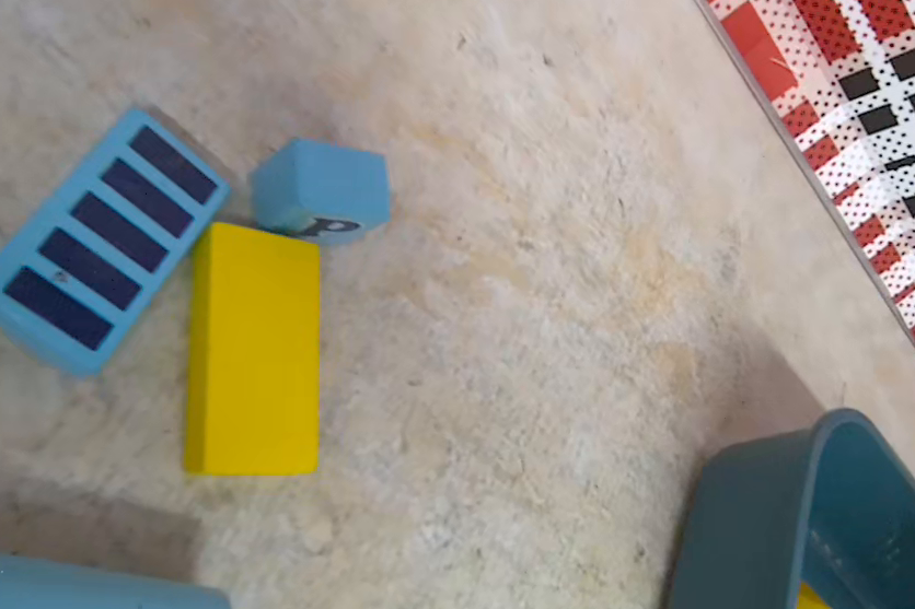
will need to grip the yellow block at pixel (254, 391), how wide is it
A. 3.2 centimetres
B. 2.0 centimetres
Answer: A.
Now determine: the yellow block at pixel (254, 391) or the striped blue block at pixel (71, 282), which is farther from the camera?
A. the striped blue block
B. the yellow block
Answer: B.
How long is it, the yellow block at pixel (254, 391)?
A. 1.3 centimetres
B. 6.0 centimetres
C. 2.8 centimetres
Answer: B.
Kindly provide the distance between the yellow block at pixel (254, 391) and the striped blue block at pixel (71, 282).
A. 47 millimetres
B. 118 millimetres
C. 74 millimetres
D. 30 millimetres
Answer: A.
